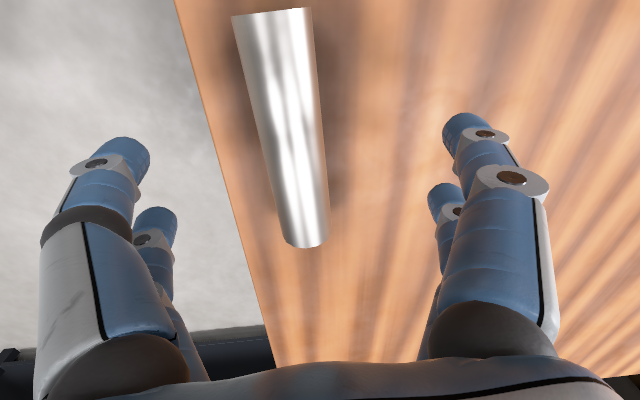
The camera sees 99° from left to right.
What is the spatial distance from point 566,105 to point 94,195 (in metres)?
0.25

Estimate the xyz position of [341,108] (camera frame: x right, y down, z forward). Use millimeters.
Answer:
(13, -56, 168)

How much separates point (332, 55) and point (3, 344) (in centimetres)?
242.3

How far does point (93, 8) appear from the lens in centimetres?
73.9

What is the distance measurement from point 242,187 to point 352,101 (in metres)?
0.09

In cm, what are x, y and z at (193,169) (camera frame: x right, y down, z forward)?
(-47.4, -11.4, 103.0)

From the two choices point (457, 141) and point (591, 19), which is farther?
point (591, 19)

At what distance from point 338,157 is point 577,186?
196 millimetres

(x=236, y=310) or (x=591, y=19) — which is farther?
(x=236, y=310)

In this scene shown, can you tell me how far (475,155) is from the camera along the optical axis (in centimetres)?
9.3

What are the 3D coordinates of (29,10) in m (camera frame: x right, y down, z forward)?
(-0.771, -0.503, 0.730)

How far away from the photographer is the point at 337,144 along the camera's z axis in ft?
0.59

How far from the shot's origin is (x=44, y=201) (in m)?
1.05

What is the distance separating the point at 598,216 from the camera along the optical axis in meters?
0.24

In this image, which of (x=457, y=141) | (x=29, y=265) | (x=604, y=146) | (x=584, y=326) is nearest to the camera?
(x=457, y=141)

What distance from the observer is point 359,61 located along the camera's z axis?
0.15 meters

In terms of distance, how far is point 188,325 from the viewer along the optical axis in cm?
158.2

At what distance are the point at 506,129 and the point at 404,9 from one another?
106 mm

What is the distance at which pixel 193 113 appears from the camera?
0.92 metres

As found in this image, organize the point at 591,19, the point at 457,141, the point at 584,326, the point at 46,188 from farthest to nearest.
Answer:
the point at 46,188
the point at 584,326
the point at 591,19
the point at 457,141

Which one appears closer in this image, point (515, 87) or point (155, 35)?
point (515, 87)

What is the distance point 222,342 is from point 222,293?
319mm

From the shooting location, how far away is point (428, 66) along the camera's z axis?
0.16m
